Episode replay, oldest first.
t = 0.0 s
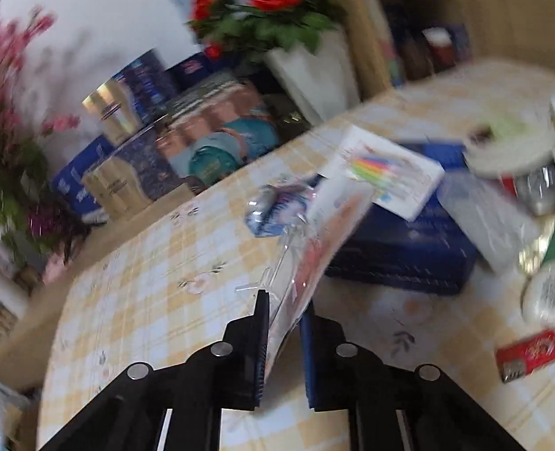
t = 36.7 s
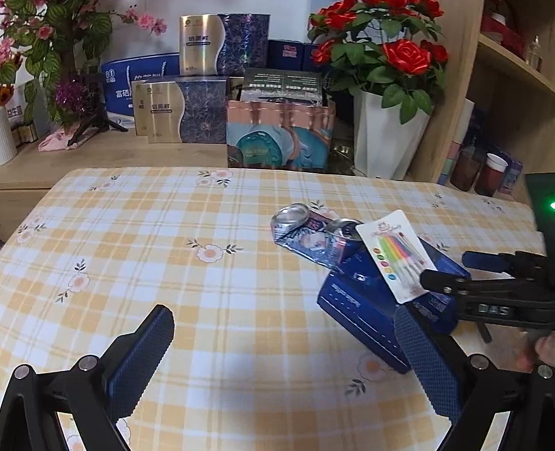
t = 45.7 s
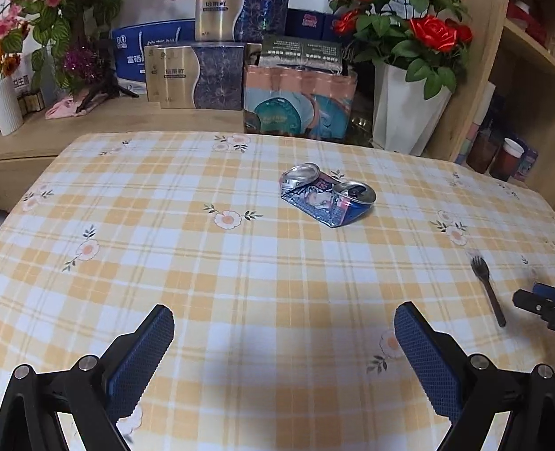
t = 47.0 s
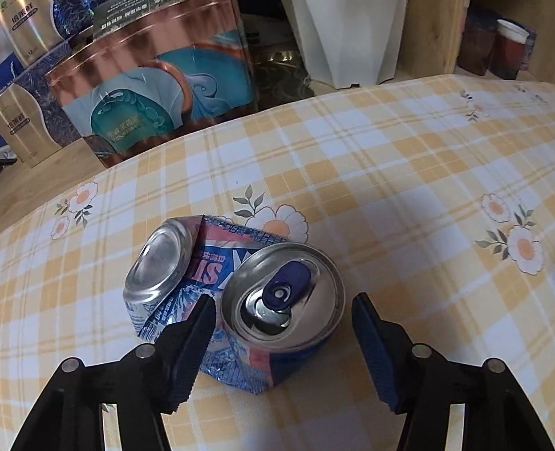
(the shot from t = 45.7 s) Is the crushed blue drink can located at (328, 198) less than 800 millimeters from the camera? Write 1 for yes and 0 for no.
1
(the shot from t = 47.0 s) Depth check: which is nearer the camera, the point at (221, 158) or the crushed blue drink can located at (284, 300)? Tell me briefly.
The crushed blue drink can located at (284, 300).
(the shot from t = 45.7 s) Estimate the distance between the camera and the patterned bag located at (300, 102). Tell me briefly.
444 millimeters from the camera.
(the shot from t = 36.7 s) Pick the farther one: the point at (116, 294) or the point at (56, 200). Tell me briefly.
The more distant is the point at (56, 200).
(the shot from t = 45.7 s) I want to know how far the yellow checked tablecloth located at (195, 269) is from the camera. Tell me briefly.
Somewhere near 254 millimeters.
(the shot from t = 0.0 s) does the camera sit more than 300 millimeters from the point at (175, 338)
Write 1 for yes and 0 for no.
0
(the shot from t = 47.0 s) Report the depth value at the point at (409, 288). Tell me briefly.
Estimated at 134 millimeters.
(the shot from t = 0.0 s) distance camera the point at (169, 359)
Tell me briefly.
The camera is 227 millimeters from the point at (169, 359).
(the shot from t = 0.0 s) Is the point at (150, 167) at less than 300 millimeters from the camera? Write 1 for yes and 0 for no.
0
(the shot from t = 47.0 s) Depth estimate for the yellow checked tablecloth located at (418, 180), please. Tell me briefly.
The depth is 175 millimeters.
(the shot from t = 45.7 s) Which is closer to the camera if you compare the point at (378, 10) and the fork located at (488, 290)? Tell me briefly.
The fork located at (488, 290), I think.
